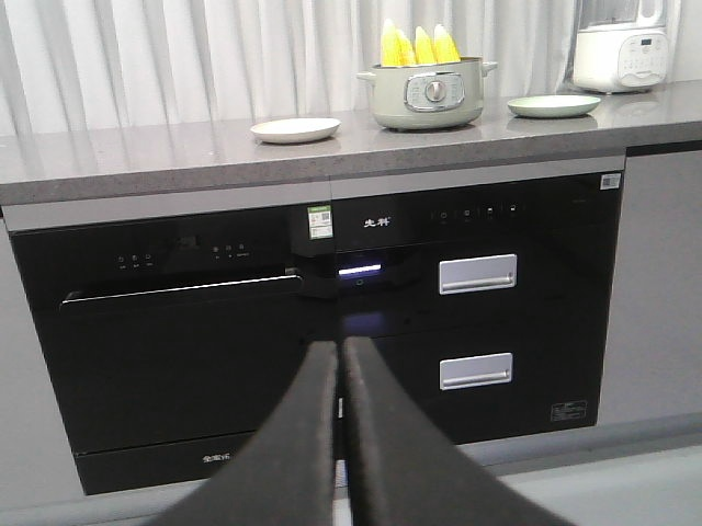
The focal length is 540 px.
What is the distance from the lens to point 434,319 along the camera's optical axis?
1.162m

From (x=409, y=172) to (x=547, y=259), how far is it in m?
0.357

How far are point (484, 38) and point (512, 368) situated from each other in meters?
0.925

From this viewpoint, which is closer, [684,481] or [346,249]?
[346,249]

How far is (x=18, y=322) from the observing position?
1.045 metres

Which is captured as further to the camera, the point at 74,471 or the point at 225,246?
the point at 74,471

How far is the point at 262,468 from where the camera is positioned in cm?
7.2

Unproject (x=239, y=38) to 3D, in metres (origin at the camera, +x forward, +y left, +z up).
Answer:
(1.520, 0.271, 0.559)

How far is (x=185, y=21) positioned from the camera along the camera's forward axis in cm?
148.0

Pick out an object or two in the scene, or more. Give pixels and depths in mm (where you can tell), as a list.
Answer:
- white plate (294, 132)
- pale green pot (426, 96): 1090 mm
- light green plate (552, 105)

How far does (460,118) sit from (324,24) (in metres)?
0.603

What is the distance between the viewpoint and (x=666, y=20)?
4.757 ft

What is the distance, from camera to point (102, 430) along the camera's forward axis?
1152 mm

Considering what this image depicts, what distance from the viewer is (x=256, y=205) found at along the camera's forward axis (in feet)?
3.374

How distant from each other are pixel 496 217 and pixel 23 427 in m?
1.044

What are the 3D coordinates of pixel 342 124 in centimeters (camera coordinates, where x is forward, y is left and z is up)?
(133.8, -1.1, 28.6)

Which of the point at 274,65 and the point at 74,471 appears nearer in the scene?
the point at 74,471

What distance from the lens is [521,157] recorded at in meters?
1.047
